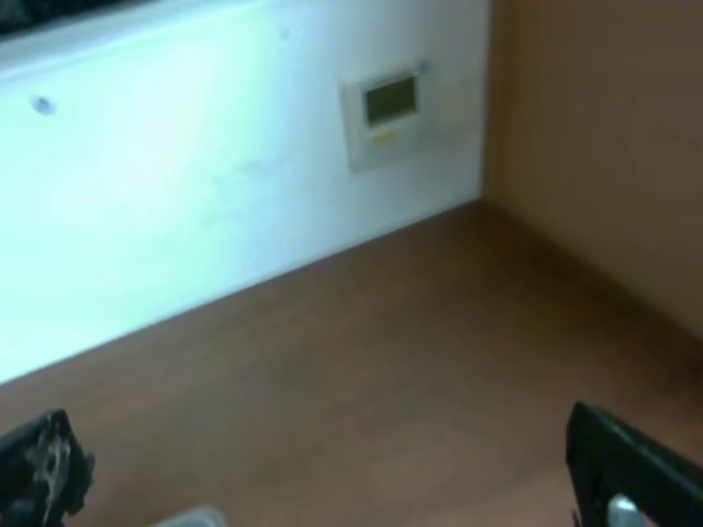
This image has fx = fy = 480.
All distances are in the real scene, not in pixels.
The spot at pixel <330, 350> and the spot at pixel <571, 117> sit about 42 cm from each other.
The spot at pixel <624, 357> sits 56 cm from the camera.
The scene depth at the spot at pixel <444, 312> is 64 cm.
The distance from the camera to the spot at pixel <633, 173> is 58 cm.
